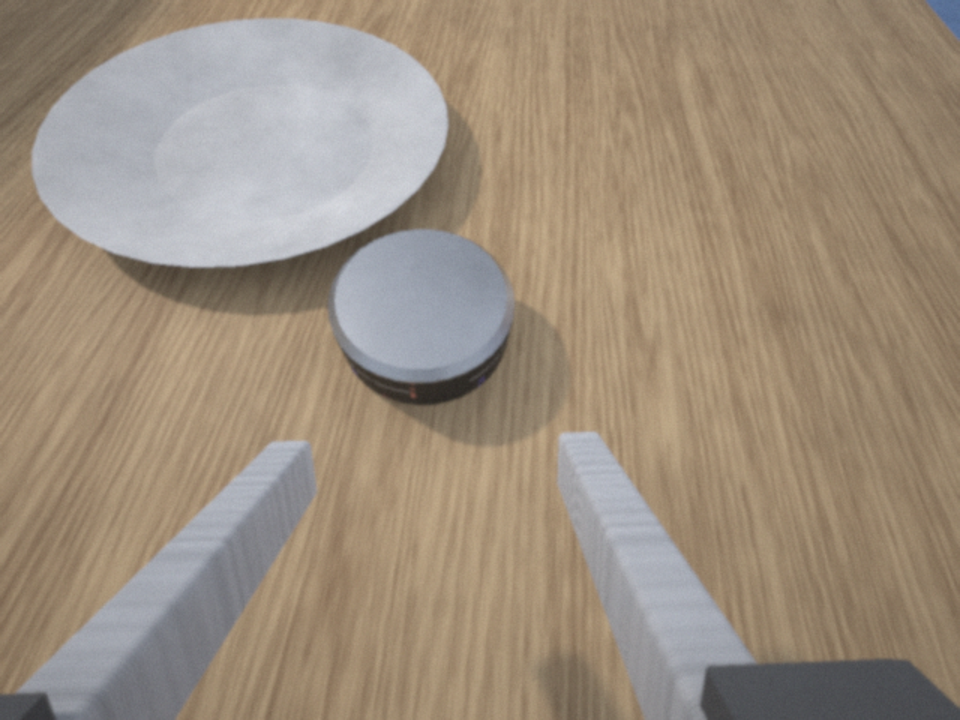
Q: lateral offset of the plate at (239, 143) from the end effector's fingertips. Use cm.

Left by 14.2 centimeters

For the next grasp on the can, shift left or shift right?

Left

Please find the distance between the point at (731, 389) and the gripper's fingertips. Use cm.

17.6 centimeters

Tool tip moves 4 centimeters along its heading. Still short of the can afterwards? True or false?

True

